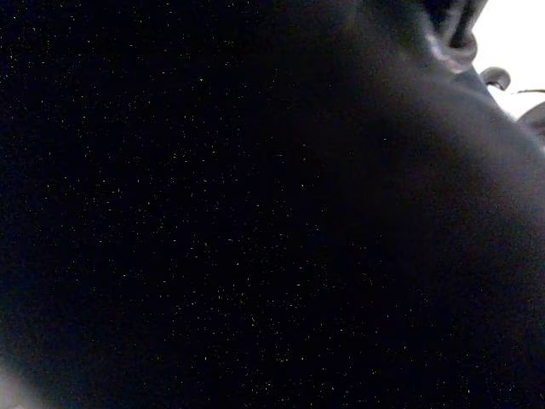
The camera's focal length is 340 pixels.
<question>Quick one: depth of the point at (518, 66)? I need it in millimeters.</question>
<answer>about 701 mm</answer>
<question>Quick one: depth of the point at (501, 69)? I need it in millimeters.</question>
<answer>about 639 mm</answer>
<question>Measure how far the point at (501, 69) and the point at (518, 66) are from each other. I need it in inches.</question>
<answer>about 4.1 in</answer>
